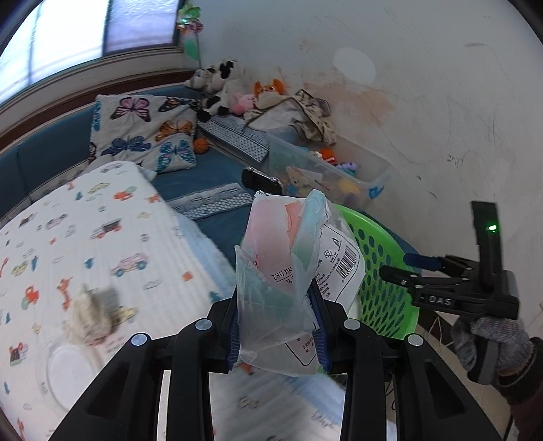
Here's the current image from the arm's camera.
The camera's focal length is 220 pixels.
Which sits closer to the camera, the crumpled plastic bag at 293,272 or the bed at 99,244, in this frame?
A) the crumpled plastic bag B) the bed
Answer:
A) the crumpled plastic bag
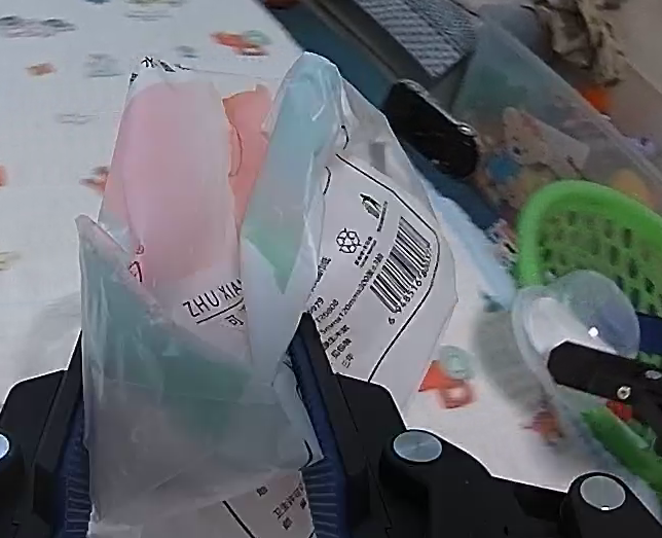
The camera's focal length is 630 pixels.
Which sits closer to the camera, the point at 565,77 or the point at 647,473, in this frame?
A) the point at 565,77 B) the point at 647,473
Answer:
B) the point at 647,473
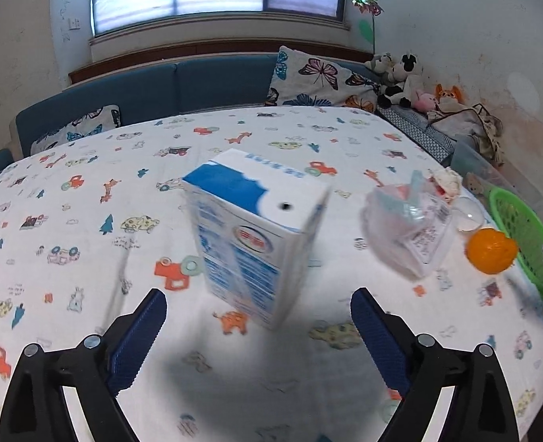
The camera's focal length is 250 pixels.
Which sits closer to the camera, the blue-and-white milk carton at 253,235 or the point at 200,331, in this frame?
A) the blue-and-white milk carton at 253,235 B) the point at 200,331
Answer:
A) the blue-and-white milk carton at 253,235
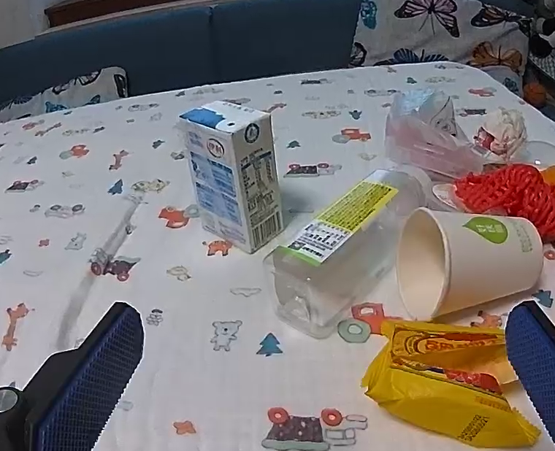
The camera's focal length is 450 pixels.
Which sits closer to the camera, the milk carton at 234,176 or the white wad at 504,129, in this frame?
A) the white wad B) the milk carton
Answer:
B) the milk carton
